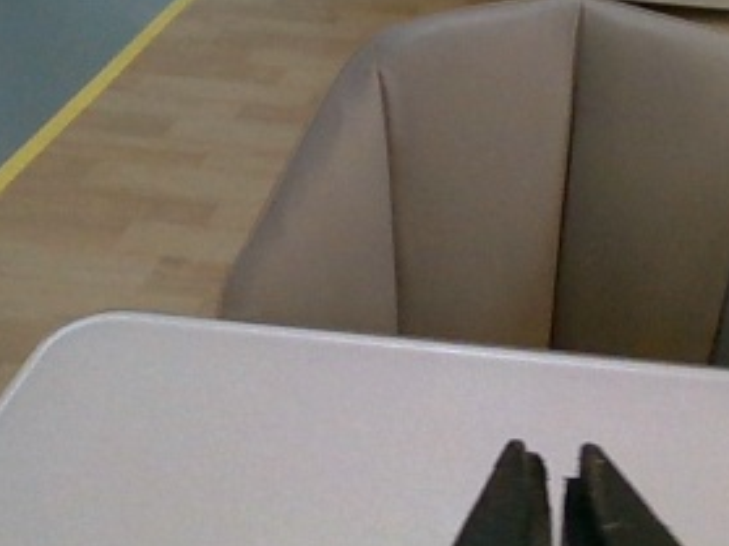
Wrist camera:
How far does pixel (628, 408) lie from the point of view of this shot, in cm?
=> about 68.4 cm
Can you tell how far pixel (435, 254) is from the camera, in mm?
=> about 766 mm
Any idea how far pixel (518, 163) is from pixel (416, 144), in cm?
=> about 7.4 cm
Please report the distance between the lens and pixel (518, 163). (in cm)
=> about 74.0 cm
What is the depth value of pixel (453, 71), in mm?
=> about 729 mm
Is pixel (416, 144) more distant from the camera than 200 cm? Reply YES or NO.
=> NO
